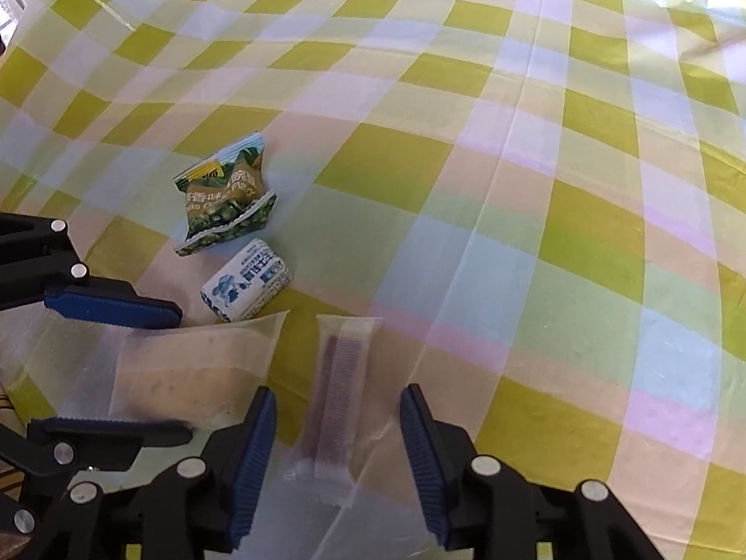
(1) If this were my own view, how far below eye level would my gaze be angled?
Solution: ~59 deg
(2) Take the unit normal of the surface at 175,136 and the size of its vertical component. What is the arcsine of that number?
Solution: ~90 deg
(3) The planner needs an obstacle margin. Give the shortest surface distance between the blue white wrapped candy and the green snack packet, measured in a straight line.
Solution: ~0.015m
